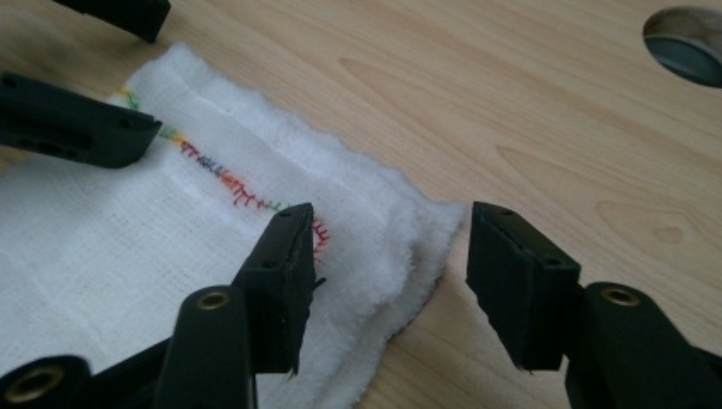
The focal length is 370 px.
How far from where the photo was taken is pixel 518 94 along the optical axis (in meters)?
0.150

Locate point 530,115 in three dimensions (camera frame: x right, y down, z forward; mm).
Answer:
(67, -35, 146)

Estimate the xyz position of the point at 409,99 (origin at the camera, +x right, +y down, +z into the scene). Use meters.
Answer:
(0.020, -0.042, 0.150)

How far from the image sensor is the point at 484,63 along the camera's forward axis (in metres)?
0.158

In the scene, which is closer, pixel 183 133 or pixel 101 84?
pixel 183 133

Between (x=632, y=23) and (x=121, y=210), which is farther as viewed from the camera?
(x=632, y=23)

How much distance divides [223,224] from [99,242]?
0.132ft

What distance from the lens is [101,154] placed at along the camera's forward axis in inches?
4.76

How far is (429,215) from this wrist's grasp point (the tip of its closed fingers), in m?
0.013

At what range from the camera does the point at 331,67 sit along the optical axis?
0.158m

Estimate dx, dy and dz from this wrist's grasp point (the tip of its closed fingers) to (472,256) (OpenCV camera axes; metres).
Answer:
(0.020, 0.007, -0.017)

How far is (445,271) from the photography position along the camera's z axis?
4.70 inches

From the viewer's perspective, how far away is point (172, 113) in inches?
5.23

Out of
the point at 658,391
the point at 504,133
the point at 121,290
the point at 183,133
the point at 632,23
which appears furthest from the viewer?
the point at 632,23

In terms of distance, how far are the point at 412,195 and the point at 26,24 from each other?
198mm

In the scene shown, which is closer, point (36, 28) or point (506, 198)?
point (506, 198)

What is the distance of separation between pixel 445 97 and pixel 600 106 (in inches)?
2.43

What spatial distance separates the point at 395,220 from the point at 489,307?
0.101 feet

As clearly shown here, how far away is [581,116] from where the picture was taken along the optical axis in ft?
0.476

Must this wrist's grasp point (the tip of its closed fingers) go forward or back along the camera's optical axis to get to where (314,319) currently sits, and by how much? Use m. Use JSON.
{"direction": "back", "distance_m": 0.021}

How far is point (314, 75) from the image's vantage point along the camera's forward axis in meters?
0.157

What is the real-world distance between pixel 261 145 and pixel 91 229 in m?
0.061

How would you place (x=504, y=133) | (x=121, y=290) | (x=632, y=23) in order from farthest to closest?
(x=632, y=23), (x=504, y=133), (x=121, y=290)

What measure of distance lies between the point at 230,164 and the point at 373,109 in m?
0.065

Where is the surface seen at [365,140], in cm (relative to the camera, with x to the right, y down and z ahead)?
(0.2, -2.4, 14.2)

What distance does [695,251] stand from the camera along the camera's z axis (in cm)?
12.1

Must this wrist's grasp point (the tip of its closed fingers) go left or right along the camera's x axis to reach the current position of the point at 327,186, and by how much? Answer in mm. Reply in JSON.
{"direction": "left", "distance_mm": 18}
